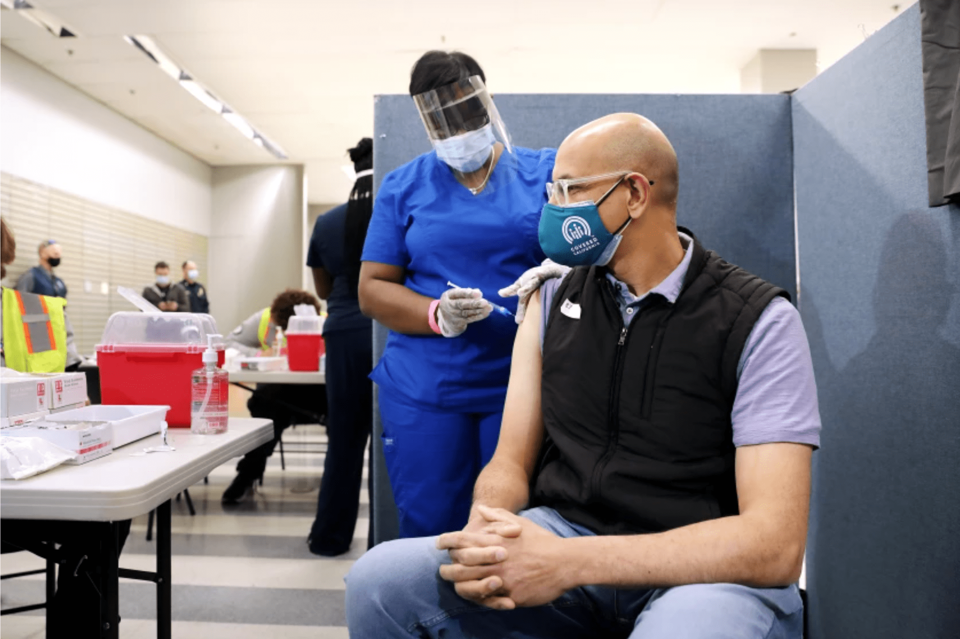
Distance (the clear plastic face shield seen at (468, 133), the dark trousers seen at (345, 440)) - 1.52 m.
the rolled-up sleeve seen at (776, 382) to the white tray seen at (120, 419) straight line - 1.10 m.
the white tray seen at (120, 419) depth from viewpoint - 1.58 m.
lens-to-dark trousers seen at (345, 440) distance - 3.13 m.
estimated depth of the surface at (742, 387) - 1.42 m.
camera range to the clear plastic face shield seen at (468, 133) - 1.92 m.
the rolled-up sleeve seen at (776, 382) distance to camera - 1.39 m.
